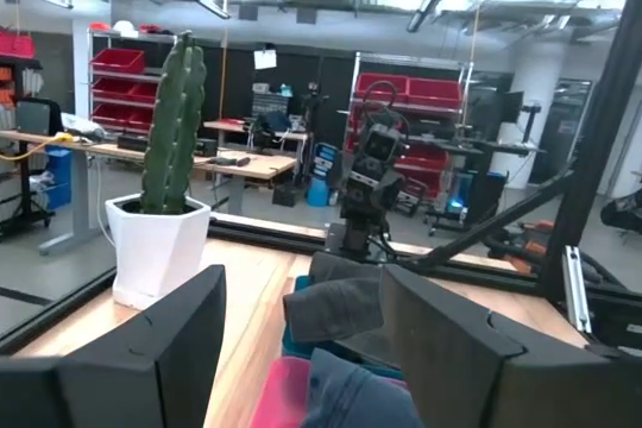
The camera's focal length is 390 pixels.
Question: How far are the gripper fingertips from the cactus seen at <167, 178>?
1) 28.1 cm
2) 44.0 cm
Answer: 2

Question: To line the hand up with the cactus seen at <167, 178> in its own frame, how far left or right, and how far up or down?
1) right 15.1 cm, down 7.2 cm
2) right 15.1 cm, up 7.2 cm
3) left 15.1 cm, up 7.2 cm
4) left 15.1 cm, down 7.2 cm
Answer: 4

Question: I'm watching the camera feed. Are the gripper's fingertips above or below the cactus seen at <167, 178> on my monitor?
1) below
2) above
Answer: 1

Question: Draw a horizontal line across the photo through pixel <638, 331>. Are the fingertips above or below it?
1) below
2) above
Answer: 2

